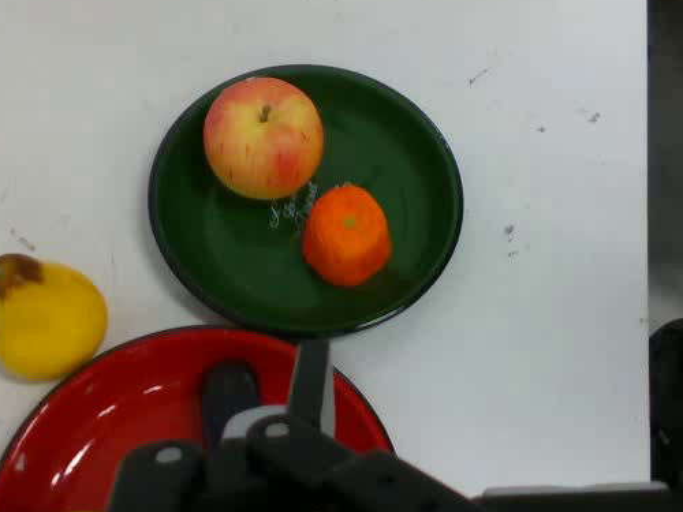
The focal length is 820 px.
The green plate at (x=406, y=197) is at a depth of 62.0 cm.
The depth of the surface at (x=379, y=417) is 55.1 cm.
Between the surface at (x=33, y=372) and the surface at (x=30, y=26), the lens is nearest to the surface at (x=33, y=372).
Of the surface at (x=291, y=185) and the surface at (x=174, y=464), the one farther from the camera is the surface at (x=291, y=185).
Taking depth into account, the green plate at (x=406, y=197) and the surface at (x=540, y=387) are 17.0 cm apart.
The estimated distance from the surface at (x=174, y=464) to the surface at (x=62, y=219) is 50.6 cm.
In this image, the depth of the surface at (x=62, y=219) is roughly 59.9 cm.
